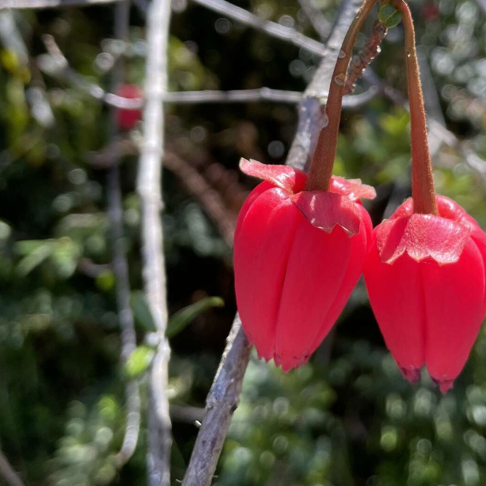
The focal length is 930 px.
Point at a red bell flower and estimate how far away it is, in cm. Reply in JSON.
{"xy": [296, 259], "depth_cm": 12.3}
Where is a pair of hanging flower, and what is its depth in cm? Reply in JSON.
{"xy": [336, 227], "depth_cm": 12.3}
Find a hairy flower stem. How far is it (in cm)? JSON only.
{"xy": [418, 121], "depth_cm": 12.1}
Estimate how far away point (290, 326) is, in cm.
12.3
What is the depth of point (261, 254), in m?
0.124
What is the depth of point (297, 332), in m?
0.123
